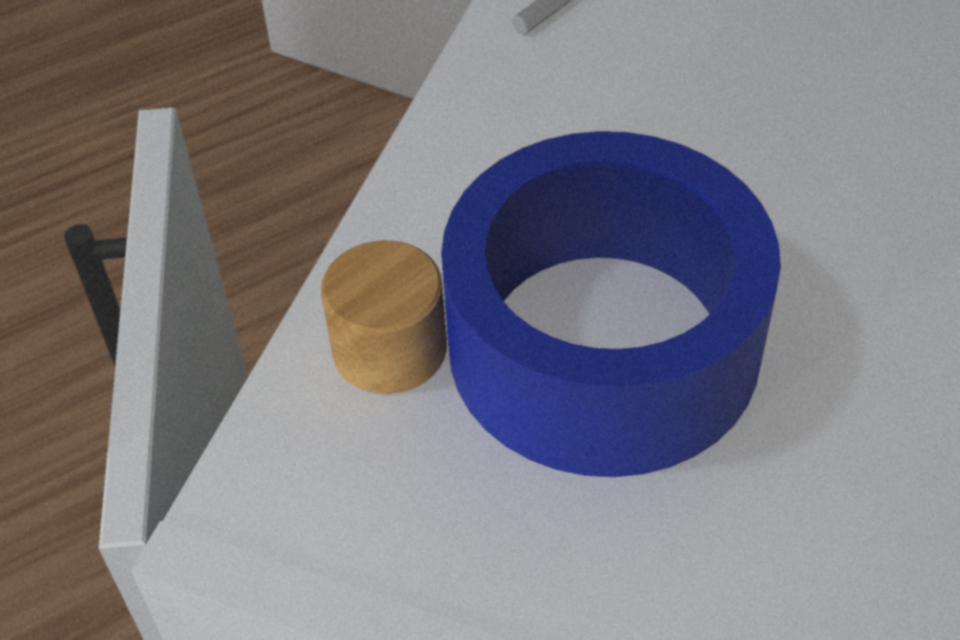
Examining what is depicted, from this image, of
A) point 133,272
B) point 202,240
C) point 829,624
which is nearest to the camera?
point 829,624

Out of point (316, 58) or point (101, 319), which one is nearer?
point (101, 319)

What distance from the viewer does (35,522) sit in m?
0.657

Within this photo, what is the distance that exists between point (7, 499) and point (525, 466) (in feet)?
1.097

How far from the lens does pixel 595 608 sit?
15.91 inches

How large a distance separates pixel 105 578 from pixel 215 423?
0.119 m

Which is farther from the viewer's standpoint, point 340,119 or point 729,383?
point 340,119

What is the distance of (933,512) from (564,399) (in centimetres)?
11.8

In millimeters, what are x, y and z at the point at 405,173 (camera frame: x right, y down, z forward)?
(-27, -54, 515)

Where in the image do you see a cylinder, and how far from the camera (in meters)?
(385, 316), 0.430 meters

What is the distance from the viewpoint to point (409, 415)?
44.8 cm

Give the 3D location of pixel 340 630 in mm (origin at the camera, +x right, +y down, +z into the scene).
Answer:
(-40, 89, 402)

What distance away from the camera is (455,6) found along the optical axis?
75.3cm

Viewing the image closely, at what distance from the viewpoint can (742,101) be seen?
53.3 centimetres

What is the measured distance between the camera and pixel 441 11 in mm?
761

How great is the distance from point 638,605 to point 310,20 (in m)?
0.508

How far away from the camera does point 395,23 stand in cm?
78.5

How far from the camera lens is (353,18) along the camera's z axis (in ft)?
2.621
